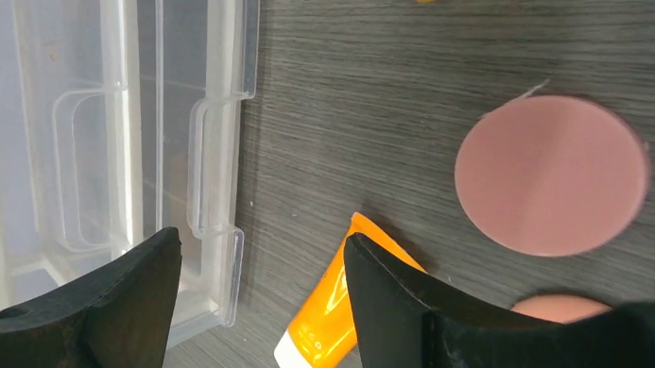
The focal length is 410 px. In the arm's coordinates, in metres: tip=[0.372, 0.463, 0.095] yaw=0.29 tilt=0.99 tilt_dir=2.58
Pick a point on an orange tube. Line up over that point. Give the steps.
Orange tube: at (319, 338)
Going straight down, the gripper lands at: (373, 207)
Gap right in the picture ≈ -0.020 m
Gap up in the picture ≈ -0.074 m
Picture right, in the arm's axes = (cos(yaw), sin(yaw)) = (cos(0.29), sin(0.29)) = (0.958, 0.286)
Picture up, in the arm's axes = (-sin(yaw), cos(yaw)) = (-0.286, 0.958)
Move = gap right · picture right + gap up · picture up = -0.020 · (0.958, 0.286) + (-0.074) · (-0.286, 0.958) = (0.002, -0.077) m
Target = tip + move = (0.372, 0.463) + (0.002, -0.077) = (0.374, 0.386) m
Distance to move = √(0.002² + (-0.077)²) = 0.077 m
Lined up already (within 0.02 m)? 0.077 ≥ 0.02, so no
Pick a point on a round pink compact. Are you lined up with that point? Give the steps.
Round pink compact: at (553, 162)
Going straight down, the gripper lands at: (373, 207)
Gap right in the picture ≈ 0.076 m
Gap up in the picture ≈ 0.030 m
Picture right, in the arm's axes = (cos(yaw), sin(yaw)) = (cos(0.29), sin(0.29)) = (0.958, 0.286)
Picture up, in the arm's axes = (-sin(yaw), cos(yaw)) = (-0.286, 0.958)
Move = gap right · picture right + gap up · picture up = 0.076 · (0.958, 0.286) + 0.030 · (-0.286, 0.958) = (0.064, 0.050) m
Target = tip + move = (0.372, 0.463) + (0.064, 0.050) = (0.436, 0.513) m
Distance to move = √(0.064² + 0.050²) = 0.081 m
Lined up (within 0.02 m)? 0.081 ≥ 0.02, so no
